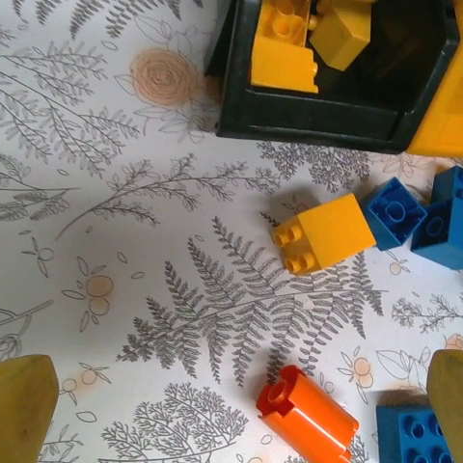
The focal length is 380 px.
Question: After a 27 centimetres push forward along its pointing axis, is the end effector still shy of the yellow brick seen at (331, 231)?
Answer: No.

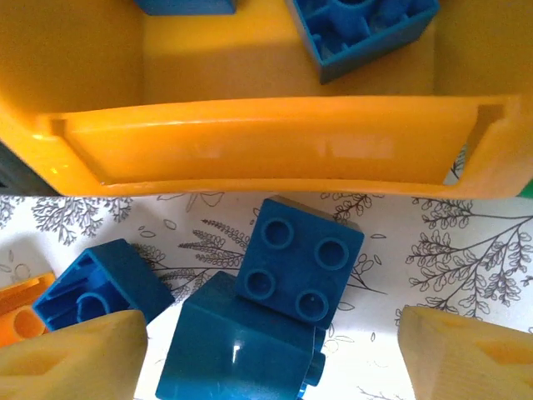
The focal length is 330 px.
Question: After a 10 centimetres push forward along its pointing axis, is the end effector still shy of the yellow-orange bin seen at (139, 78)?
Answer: No.

